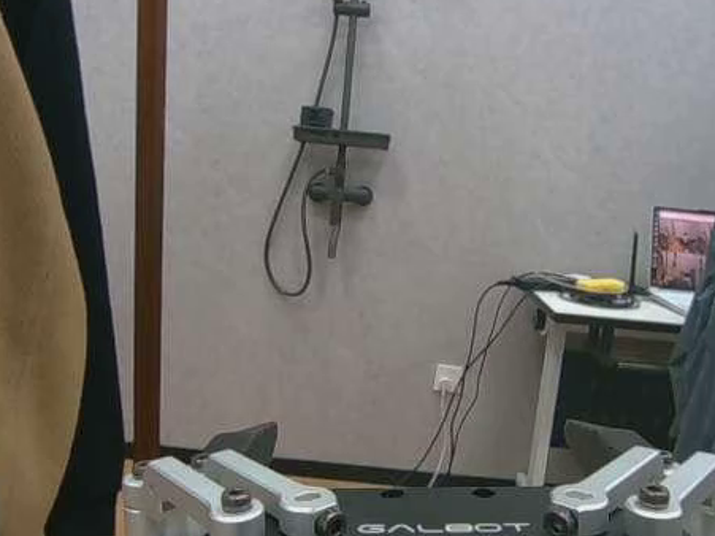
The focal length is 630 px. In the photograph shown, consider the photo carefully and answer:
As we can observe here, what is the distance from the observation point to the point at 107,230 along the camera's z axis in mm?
1986

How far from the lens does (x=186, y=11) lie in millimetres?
1894

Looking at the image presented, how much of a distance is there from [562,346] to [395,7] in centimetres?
109.1

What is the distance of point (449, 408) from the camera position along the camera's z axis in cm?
200.2

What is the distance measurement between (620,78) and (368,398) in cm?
125.2

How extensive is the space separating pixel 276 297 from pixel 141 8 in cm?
104.5

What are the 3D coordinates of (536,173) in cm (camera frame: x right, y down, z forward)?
(54.7, -28.6, 188.4)

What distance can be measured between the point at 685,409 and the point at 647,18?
3.847 ft

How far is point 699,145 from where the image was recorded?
1834 millimetres

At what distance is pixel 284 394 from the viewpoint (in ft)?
6.68

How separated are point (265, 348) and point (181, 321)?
0.28m

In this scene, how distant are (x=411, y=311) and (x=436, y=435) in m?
0.42

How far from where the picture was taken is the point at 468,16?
1.84 meters

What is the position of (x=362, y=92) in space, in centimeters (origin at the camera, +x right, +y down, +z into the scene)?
(1.7, -52.3, 189.1)

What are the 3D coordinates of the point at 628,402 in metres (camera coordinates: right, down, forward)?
(0.779, 0.385, 1.735)

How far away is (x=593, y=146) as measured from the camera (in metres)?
1.86

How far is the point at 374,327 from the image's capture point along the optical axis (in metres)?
1.99

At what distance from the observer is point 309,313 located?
1.99m
